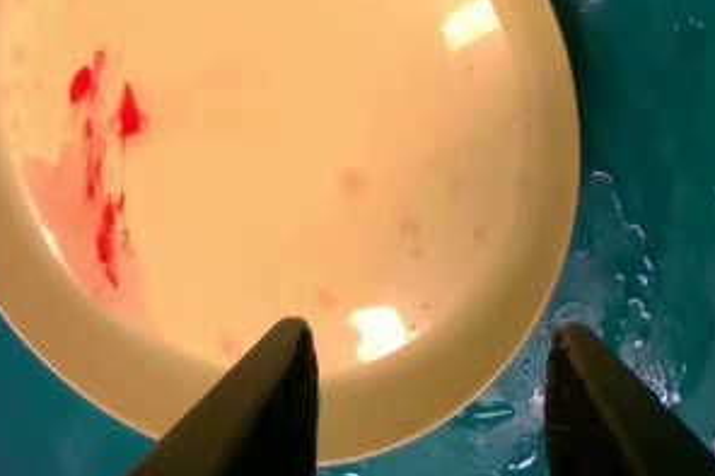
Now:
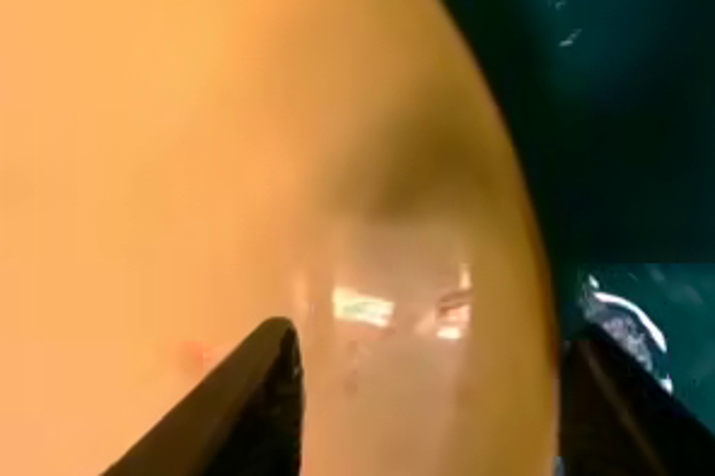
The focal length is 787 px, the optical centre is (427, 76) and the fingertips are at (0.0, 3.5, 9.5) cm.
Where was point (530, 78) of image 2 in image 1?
[571, 15]
